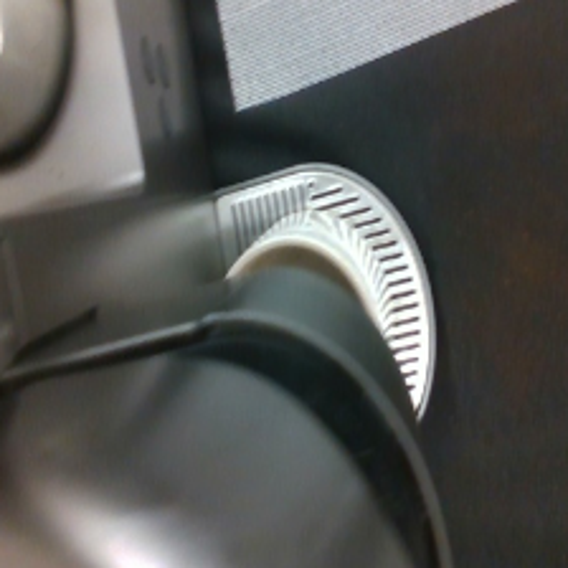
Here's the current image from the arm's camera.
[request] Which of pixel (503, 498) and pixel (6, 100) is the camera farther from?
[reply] pixel (503, 498)
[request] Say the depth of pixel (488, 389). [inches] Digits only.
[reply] 16.3
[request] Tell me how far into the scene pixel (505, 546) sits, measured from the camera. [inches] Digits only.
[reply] 16.6
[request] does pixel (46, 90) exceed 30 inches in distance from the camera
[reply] No
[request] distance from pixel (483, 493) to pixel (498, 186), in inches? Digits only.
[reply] 5.4
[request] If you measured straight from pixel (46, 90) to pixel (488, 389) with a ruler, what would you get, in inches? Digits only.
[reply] 11.5
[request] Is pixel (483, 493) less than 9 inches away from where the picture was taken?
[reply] No
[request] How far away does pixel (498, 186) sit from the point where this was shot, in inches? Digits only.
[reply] 15.8
